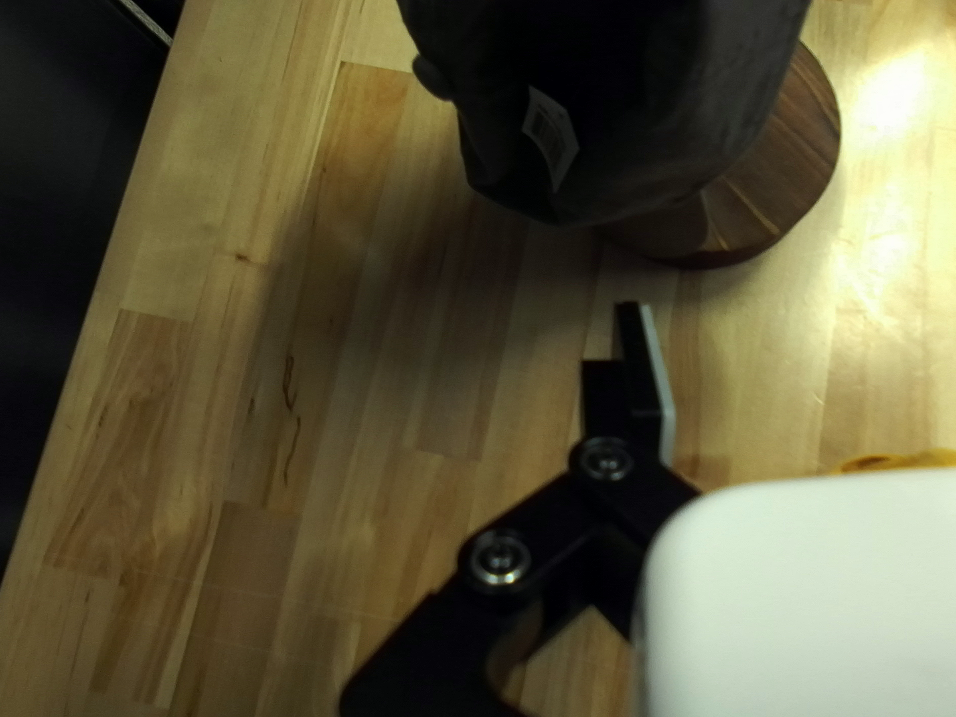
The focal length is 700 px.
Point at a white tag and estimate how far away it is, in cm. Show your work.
Location: (549, 128)
Opposite edges: (529, 90), (569, 168)
Size in the image = sqrt((569 - 529)^2 + (168 - 90)^2) = 88 px
True size: about 3.0 cm
Distance = focal length * true size / size in the image = 700 * 3.0 / 88 = 23.9 cm
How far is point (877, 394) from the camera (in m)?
0.39
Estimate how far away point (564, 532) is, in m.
0.10
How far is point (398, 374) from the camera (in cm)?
40.4
